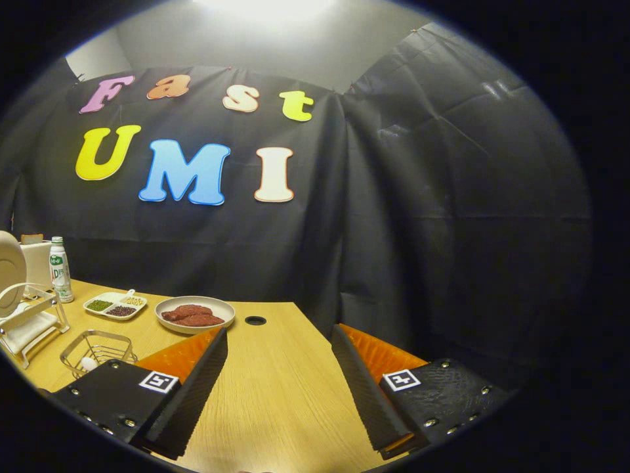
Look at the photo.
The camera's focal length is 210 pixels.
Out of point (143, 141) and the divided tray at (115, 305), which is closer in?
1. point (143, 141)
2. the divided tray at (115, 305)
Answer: 2. the divided tray at (115, 305)
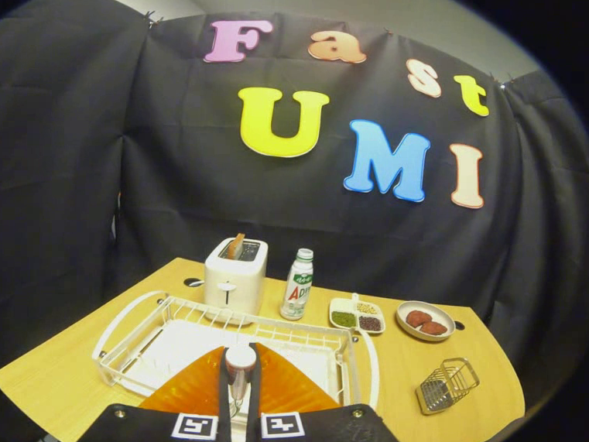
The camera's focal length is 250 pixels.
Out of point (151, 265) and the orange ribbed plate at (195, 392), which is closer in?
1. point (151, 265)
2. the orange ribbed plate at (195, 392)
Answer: 2. the orange ribbed plate at (195, 392)
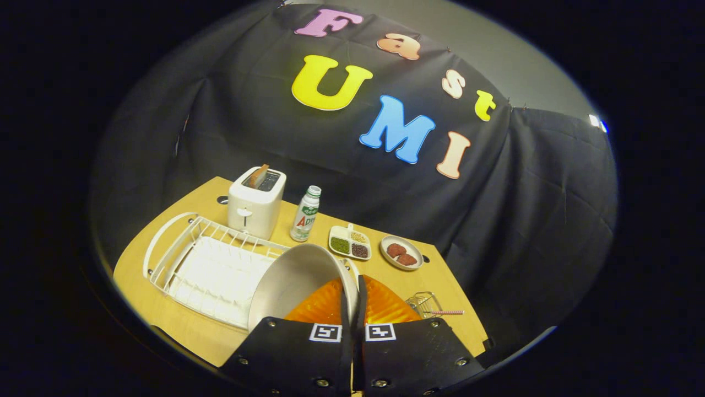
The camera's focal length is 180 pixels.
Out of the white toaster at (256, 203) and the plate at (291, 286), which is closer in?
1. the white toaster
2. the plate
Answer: 2. the plate
